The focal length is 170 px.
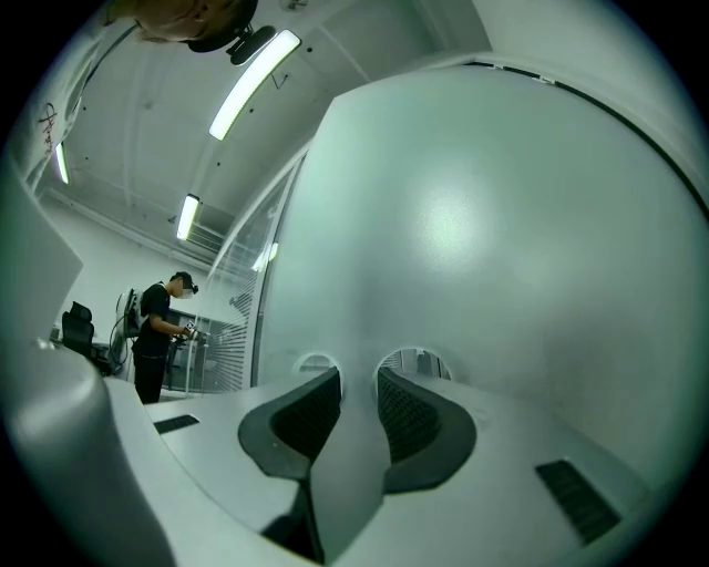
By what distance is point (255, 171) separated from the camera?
2.268 meters

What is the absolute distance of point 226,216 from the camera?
9.174ft

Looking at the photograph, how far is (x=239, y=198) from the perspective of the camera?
2.588 metres

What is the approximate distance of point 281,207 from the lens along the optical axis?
0.831 meters

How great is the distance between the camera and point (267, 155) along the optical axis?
2.113 metres

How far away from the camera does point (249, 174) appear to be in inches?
90.03

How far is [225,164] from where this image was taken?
1.996m

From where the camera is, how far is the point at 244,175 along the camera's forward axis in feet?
7.441
